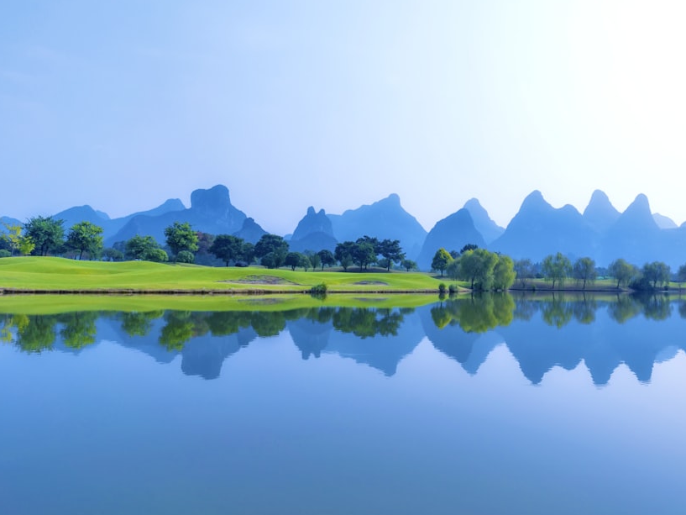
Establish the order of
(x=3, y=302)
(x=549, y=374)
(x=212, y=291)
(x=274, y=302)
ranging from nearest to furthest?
1. (x=549, y=374)
2. (x=3, y=302)
3. (x=274, y=302)
4. (x=212, y=291)

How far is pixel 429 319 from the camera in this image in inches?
1735

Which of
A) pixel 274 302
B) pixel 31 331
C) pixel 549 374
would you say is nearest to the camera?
pixel 549 374

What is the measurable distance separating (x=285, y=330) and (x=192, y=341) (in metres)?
7.56

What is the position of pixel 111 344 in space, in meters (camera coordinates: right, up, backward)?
(-11.53, -4.35, -24.63)

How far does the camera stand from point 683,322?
47.7 metres

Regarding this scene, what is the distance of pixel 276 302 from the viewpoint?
62.1 m

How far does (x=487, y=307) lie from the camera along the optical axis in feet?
207

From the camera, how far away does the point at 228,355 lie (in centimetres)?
2287

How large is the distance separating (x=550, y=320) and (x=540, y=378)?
28482 millimetres

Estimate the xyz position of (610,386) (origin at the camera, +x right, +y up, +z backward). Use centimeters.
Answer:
(1003, -485, -1907)

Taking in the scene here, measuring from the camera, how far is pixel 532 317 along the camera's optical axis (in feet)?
160

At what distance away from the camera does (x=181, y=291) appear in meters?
72.4

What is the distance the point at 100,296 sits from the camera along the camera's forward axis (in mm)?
63015

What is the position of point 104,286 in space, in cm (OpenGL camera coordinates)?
(-3378, -419, -7009)

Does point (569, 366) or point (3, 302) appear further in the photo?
point (3, 302)

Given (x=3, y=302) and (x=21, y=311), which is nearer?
(x=21, y=311)

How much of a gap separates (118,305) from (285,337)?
27.1 metres

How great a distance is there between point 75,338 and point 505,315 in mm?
38665

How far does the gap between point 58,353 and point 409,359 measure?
15.9m

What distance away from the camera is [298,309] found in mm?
50183

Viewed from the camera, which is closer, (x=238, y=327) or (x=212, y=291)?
(x=238, y=327)

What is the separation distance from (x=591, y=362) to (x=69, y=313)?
119ft
